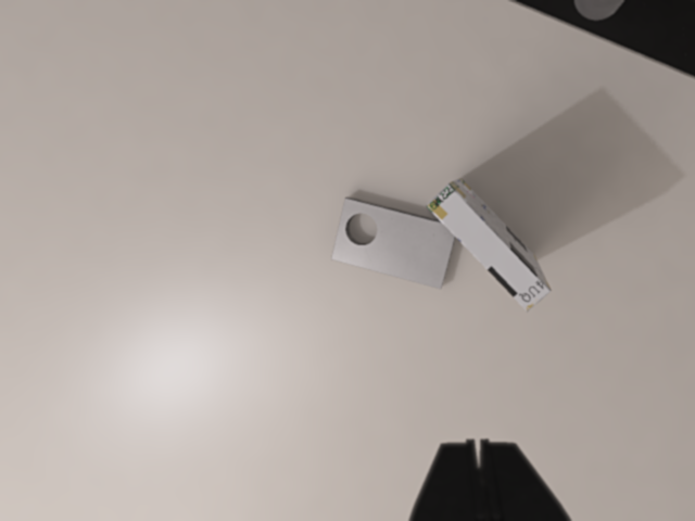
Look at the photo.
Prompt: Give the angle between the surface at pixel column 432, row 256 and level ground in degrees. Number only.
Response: 0

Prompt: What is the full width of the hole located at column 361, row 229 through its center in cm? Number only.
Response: 2.5

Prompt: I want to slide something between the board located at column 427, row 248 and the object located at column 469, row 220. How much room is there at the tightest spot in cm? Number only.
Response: 0.8

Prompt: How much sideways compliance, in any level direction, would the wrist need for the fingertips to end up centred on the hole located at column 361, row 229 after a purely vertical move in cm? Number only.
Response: 9.7

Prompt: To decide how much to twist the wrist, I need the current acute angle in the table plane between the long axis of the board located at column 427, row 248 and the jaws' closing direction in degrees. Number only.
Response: 15

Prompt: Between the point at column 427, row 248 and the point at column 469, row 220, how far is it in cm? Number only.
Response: 12.9

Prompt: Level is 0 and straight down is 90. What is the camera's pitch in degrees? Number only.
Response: 74

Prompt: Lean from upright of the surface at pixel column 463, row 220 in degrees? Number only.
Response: 90

